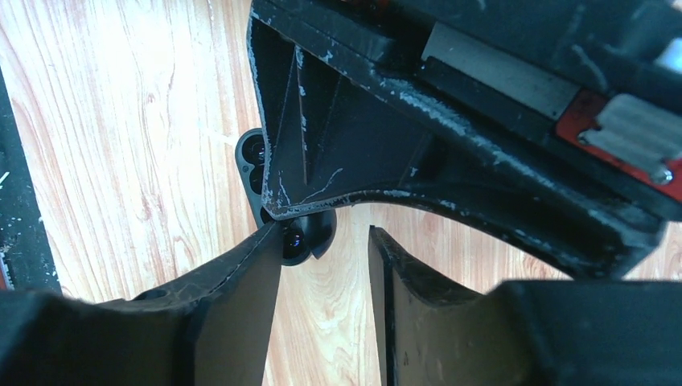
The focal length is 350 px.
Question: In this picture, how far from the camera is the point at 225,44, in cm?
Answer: 22.1 centimetres.

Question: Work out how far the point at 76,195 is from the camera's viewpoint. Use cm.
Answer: 21.3 centimetres.

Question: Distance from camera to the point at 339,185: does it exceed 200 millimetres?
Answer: No.

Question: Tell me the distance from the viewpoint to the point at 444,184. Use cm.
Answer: 7.2 centimetres.

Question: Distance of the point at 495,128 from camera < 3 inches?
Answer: Yes.

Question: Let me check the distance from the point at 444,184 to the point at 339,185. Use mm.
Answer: 36 millimetres.

